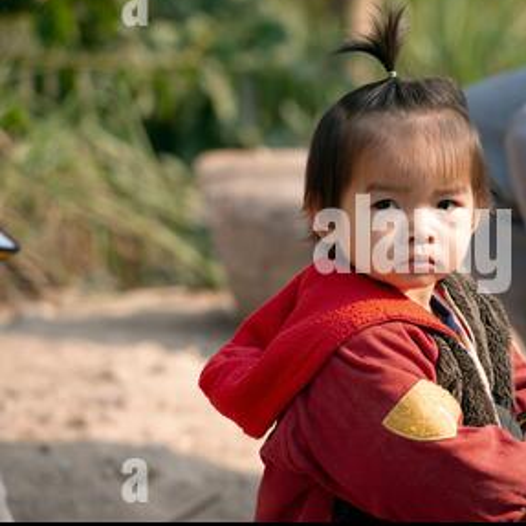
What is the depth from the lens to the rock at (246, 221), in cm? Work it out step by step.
Edges: (246, 150), (246, 315)
Actual size across the view ≈ 21.2 cm
Apparent size = 315 − 150 = 165 px
Focal length ≈ 4710 px
Distance from the camera = focal length × actual size ÷ apparent size = 4710 × 21.2 ÷ 165 = 605.2 cm
